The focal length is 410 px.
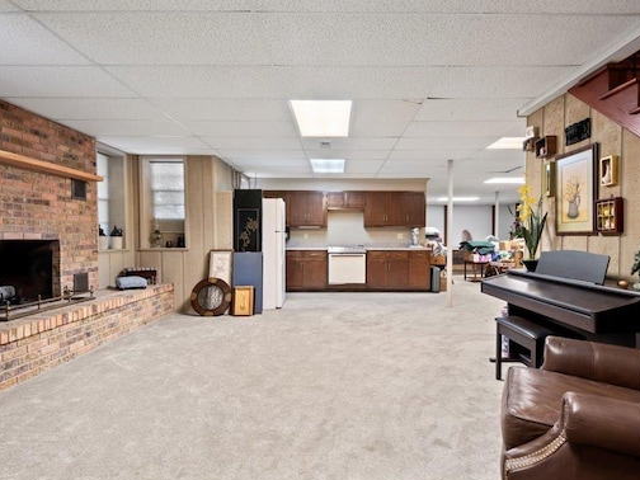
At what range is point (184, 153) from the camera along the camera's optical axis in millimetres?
5897

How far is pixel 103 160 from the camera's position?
226 inches

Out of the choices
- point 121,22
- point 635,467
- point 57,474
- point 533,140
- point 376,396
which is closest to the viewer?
point 635,467

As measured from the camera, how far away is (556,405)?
1.48m

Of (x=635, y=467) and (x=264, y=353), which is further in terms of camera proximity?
(x=264, y=353)

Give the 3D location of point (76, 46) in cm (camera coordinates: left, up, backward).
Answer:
(148, 118, -264)

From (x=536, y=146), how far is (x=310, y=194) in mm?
5228

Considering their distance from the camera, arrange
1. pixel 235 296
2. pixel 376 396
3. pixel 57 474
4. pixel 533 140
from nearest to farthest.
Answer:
1. pixel 57 474
2. pixel 376 396
3. pixel 533 140
4. pixel 235 296

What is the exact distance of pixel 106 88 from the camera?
336 centimetres

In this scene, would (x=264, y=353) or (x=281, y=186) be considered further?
(x=281, y=186)

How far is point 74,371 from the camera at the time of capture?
3.42 m

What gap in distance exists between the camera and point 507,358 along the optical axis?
3.32 metres

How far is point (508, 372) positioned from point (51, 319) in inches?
137

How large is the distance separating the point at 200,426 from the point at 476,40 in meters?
2.77

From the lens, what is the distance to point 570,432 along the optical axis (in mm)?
1164

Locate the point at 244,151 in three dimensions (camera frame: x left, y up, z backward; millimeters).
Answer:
(1029, 1210, -5763)

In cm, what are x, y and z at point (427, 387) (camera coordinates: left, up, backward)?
(-78, -107, -290)

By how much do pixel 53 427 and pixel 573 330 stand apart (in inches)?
131

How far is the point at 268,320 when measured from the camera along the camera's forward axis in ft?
17.6

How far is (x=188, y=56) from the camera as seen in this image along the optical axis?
274 centimetres

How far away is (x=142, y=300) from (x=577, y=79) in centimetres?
495

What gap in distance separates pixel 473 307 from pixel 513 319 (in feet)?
10.8

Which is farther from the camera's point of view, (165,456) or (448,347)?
(448,347)
